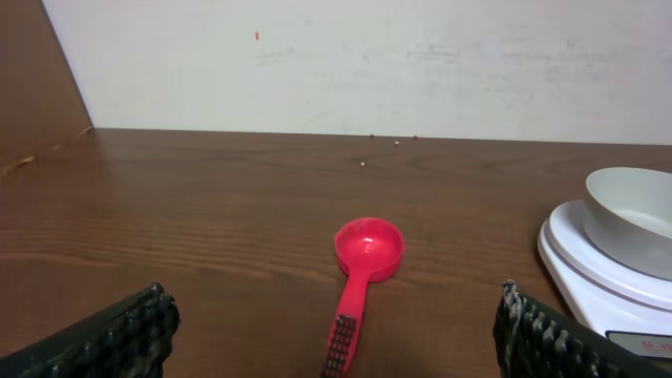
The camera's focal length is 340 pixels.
Prompt: Is the bowl located at 628,201 positioned to the left of the end effector? Yes or no?
Response: no

Prompt: Out of reach or not: with a 65 centimeters straight-line reach from the fingertips, is the white scale located at 616,298 out of reach? Yes or no?
Response: no

Prompt: If the gripper moves 40 centimeters forward, will its fingertips overshoot the bowl located at 628,201? Yes or no?
Response: yes

Prompt: In the image, is the white scale located at 616,298 down or up with respect to the bowl located at 628,201?
Response: down

